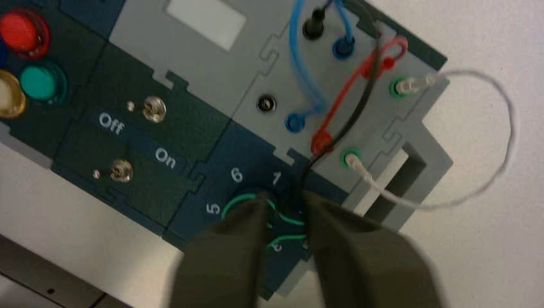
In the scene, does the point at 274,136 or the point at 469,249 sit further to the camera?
the point at 469,249

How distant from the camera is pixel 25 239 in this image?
321 mm

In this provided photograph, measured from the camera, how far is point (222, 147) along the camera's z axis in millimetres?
192

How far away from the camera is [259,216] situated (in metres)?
0.105

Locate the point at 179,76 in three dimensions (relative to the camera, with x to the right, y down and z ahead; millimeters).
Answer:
(-60, -54, 184)

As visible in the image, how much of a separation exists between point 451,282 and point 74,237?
429mm

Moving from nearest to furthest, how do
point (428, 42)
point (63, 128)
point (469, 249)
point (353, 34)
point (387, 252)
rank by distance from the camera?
point (387, 252)
point (353, 34)
point (63, 128)
point (428, 42)
point (469, 249)

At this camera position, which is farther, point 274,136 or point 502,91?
point 502,91

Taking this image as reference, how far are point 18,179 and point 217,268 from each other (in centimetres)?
35.5

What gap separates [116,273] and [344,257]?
0.333 m

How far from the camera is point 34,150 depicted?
0.202 metres

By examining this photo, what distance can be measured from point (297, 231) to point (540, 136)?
0.259 m

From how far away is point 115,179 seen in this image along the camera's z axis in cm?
20.0

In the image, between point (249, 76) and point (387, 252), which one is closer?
point (387, 252)

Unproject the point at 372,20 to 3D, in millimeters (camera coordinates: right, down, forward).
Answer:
(65, -85, 169)

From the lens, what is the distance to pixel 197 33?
178 millimetres

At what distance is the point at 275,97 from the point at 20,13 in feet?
0.571

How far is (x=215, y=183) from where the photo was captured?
19.8 centimetres

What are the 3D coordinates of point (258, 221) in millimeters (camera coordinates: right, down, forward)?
(-4, 24, 100)

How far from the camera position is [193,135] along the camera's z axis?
19.2 centimetres

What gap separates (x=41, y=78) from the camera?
7.17 inches

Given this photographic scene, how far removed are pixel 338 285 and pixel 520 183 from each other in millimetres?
279

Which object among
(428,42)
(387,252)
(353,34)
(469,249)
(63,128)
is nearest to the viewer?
(387,252)
